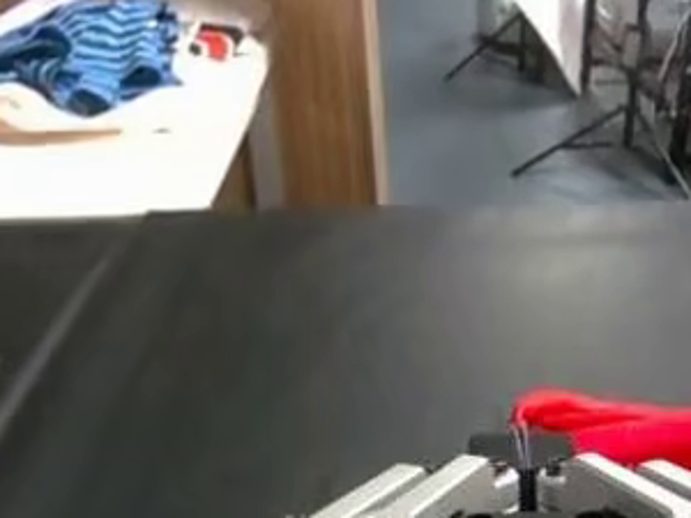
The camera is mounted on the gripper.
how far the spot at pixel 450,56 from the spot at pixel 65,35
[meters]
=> 3.01 meters.
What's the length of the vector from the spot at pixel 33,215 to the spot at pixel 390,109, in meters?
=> 2.51 meters.
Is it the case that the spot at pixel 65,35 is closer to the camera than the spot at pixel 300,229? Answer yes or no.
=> No.
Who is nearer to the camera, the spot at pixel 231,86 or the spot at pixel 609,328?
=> The spot at pixel 609,328.
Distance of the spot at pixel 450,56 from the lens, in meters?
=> 3.56 meters.
